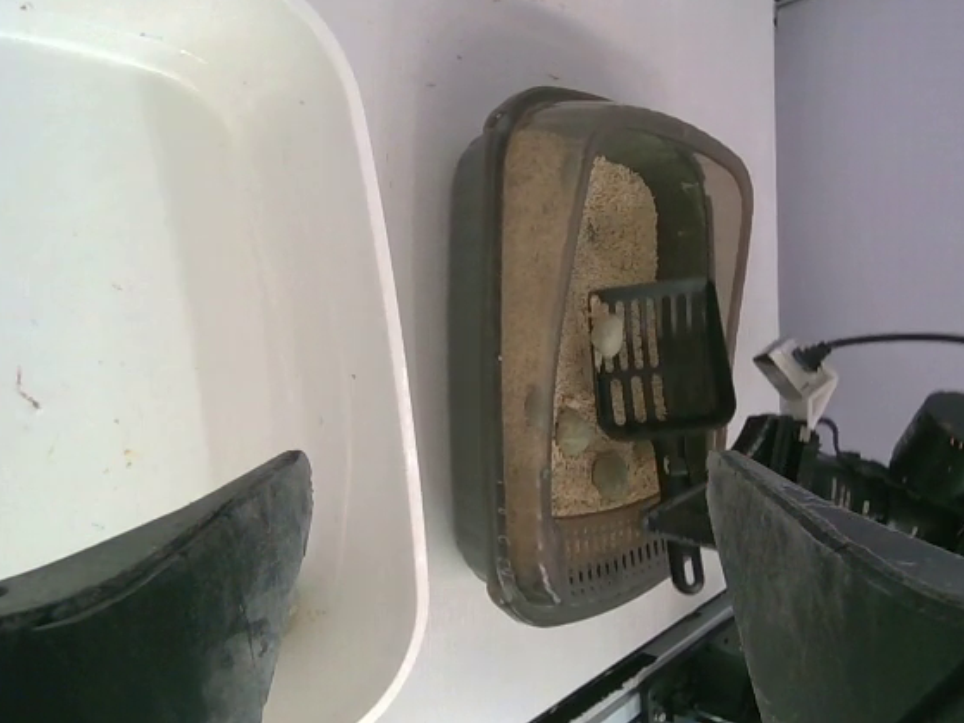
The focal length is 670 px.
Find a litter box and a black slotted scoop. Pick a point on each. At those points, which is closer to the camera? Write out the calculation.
Litter box: at (552, 570), depth ≈ 40.9 cm
Black slotted scoop: at (668, 385), depth ≈ 51.9 cm
Comparison: 40.9 < 51.9
Closer to the camera: litter box
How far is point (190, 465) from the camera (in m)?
0.333
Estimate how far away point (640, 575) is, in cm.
49.6
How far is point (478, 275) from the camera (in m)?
0.399
